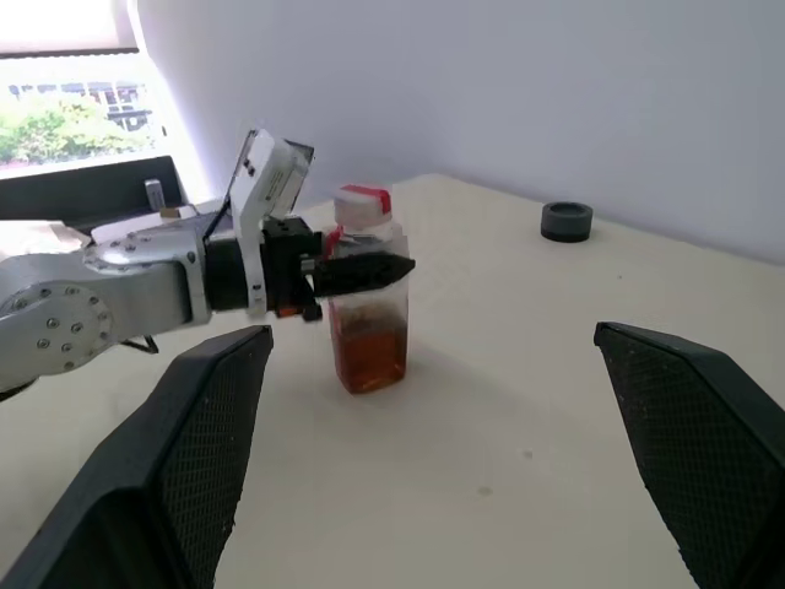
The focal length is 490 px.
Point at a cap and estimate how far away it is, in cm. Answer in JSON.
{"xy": [363, 207], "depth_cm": 30.7}
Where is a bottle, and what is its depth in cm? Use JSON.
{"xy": [369, 322], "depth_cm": 34.6}
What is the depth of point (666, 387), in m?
0.08
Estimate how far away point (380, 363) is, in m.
0.37
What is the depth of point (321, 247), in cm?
31.5
